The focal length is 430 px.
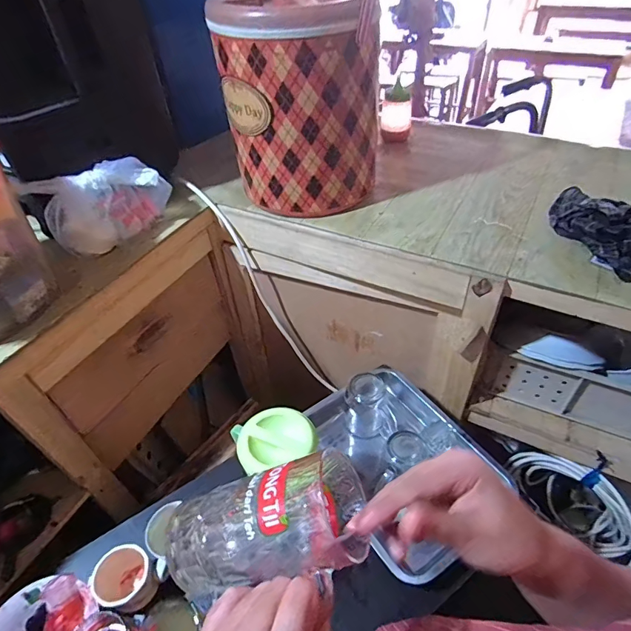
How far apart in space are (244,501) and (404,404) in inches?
24.54

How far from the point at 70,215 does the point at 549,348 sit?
0.875 meters

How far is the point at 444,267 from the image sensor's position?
70.1 cm

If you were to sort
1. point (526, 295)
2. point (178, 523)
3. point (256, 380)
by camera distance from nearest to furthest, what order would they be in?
1. point (178, 523)
2. point (526, 295)
3. point (256, 380)

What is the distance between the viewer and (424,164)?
0.990 m

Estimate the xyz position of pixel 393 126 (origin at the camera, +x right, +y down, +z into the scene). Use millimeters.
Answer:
(188, -451, 1039)

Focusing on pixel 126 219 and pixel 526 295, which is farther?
pixel 126 219

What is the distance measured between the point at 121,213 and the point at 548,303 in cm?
73.4

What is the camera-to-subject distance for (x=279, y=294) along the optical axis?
0.977m

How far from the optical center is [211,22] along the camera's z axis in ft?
2.198

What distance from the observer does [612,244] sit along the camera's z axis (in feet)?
2.203

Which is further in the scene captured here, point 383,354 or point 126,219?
point 383,354

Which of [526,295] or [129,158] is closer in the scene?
[526,295]

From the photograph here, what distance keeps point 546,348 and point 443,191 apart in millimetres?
369

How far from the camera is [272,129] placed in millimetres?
713

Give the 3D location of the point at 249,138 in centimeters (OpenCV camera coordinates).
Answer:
(-11.0, -29.7, 74.1)

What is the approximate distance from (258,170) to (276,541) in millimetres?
666

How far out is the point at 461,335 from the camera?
74.7 cm

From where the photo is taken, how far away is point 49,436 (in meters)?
0.687

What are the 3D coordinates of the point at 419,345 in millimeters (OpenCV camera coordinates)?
(217, 64, 877)

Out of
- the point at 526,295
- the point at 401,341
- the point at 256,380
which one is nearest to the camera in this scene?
the point at 526,295

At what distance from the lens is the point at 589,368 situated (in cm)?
77.6

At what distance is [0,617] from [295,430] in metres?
0.478
